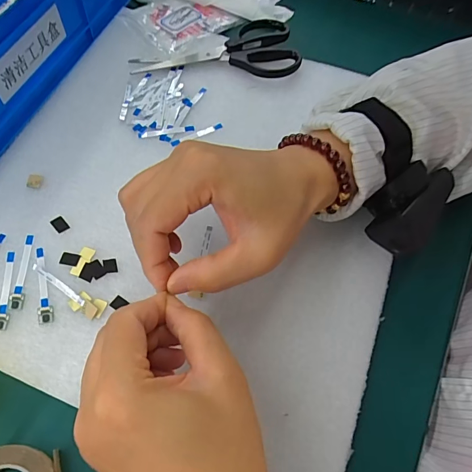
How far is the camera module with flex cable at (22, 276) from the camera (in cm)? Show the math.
Edges: (28, 234), (15, 309)
Real size across the view ≈ 5.6 cm
Size in the image = √((28 - 15)² + (309 - 234)²) = 76 px
Focal length ≈ 390 px
Distance = focal length × real size / size in the image = 390 × 5.6 / 76 = 28.7 cm
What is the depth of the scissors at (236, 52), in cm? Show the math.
Edges: (130, 60), (301, 60)
Real size across the view ≈ 17.2 cm
Size in the image = 301 - 130 = 171 px
Distance = focal length × real size / size in the image = 390 × 17.2 / 171 = 39.2 cm
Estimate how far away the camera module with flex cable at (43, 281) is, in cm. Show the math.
Edges: (42, 247), (46, 323)
Real size across the view ≈ 5.5 cm
Size in the image = √((46 - 42)² + (323 - 247)²) = 76 px
Distance = focal length × real size / size in the image = 390 × 5.5 / 76 = 28.2 cm
